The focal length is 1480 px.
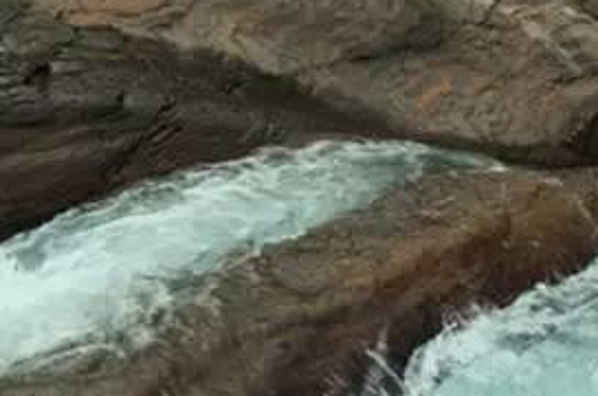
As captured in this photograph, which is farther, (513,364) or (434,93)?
(434,93)

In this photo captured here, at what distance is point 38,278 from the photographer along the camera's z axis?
722 centimetres

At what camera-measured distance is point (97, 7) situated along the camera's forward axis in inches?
355

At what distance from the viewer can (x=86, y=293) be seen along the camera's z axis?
685cm

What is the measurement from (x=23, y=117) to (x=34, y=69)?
354 millimetres

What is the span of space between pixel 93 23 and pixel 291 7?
1.18 m

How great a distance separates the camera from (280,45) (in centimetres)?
893

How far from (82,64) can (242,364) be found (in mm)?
2952

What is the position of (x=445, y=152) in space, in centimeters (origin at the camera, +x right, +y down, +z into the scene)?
(82, -25, 834)

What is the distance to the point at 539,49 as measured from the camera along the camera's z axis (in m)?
8.97

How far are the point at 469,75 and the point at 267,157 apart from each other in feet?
4.69

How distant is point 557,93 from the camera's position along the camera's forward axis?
8.79 metres

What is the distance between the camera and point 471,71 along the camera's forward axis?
8.95 meters

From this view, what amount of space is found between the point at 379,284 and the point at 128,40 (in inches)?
112

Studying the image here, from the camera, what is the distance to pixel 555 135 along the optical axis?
28.2ft

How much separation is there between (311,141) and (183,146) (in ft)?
2.36

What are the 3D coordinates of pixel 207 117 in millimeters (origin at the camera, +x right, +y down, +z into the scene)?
(-511, -453, 8447)

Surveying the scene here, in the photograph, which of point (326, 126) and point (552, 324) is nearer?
point (552, 324)

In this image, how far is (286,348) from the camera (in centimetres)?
627

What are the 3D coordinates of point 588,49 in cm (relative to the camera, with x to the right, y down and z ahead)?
(177, -91, 900)

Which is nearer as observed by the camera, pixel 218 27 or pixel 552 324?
pixel 552 324
